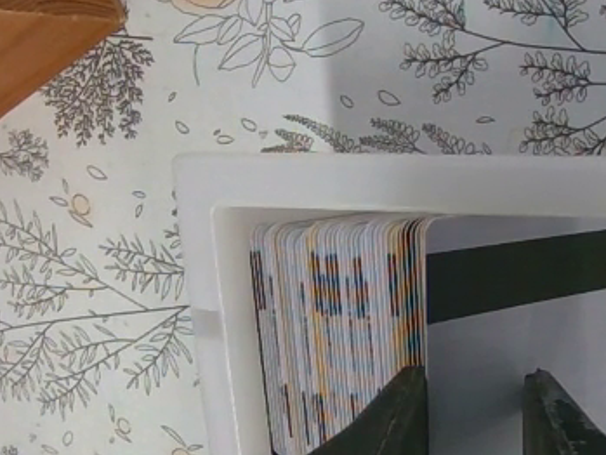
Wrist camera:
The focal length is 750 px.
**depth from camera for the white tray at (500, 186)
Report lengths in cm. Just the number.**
12.8

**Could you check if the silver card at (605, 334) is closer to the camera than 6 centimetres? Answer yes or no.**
no

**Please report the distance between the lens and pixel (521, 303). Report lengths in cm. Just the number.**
13.7

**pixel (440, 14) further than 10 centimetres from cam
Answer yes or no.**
yes

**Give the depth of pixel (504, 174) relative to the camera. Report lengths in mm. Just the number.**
127

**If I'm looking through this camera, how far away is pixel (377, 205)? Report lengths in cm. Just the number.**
14.1

